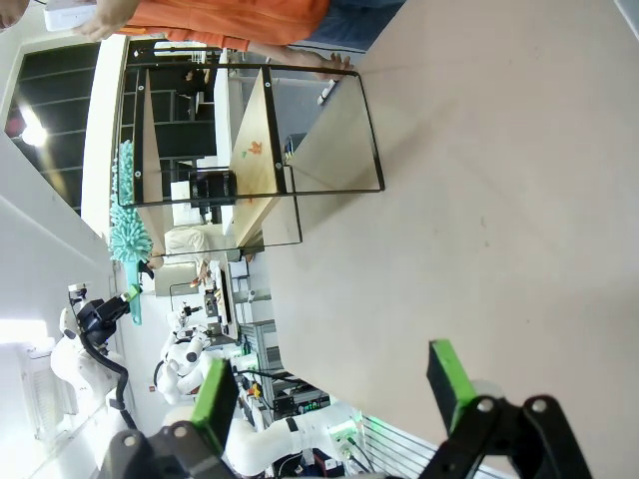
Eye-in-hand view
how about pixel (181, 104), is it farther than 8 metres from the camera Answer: No
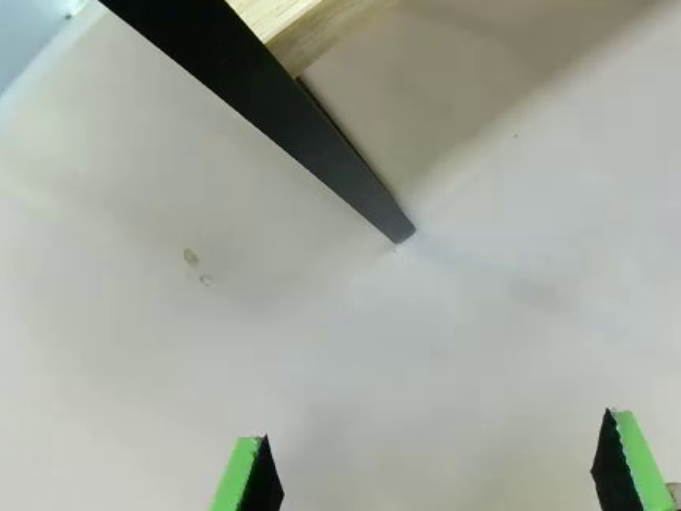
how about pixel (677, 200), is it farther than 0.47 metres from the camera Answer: No
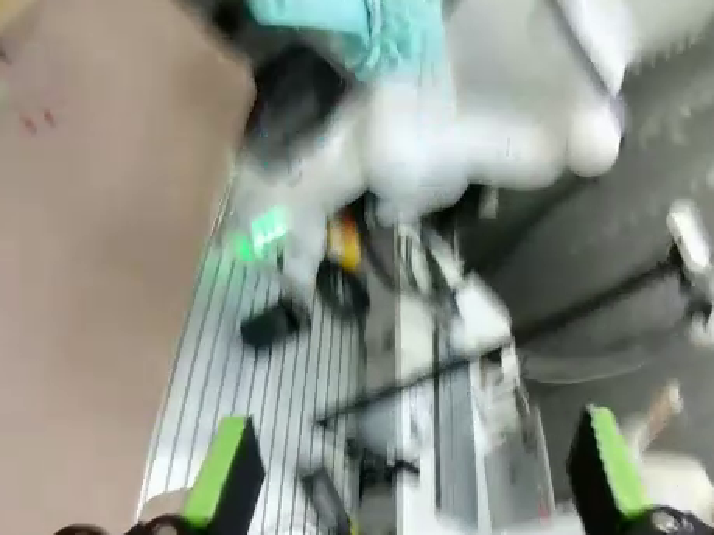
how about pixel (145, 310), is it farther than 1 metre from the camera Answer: No
